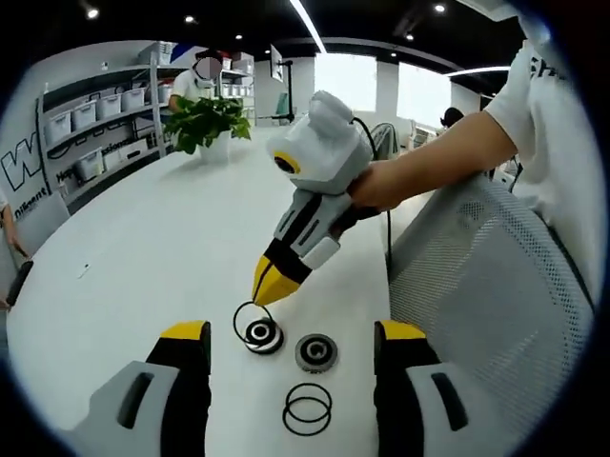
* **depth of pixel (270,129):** 1.470 m
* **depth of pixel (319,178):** 0.158 m
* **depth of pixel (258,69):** 4.317 m
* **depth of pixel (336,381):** 0.160 m
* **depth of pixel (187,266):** 0.288 m
